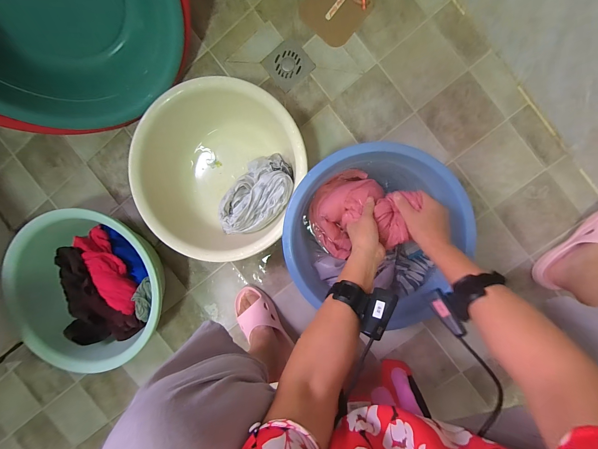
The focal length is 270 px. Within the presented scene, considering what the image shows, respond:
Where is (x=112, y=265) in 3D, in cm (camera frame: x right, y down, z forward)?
(-46.2, 10.2, 66.0)

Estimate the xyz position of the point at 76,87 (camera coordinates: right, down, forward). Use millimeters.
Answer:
(-537, -331, 644)

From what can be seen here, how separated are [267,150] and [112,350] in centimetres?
66.8

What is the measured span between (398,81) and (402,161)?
0.824ft

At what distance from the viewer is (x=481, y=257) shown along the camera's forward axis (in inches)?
26.18

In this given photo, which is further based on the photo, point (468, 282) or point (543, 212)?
point (543, 212)

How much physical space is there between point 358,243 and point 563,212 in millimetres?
560

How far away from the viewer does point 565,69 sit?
509 millimetres

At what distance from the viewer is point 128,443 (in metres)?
0.23

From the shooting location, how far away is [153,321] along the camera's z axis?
2.059 ft

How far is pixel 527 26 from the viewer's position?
1.699 feet

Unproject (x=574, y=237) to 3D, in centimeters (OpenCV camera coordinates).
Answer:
(62.5, 3.0, 60.4)

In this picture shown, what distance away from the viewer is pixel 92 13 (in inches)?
26.30

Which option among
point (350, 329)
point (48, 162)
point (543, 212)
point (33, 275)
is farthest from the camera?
point (48, 162)

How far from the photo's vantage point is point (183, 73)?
68.0 cm

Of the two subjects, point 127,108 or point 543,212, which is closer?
point 543,212

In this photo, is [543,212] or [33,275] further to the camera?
[33,275]

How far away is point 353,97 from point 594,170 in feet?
1.85

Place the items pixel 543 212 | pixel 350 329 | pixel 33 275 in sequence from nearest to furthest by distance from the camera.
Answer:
1. pixel 350 329
2. pixel 543 212
3. pixel 33 275

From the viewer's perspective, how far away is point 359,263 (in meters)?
0.43

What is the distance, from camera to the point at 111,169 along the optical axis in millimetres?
729

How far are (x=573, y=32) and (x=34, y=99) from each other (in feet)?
3.50

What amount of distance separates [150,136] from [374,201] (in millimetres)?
511
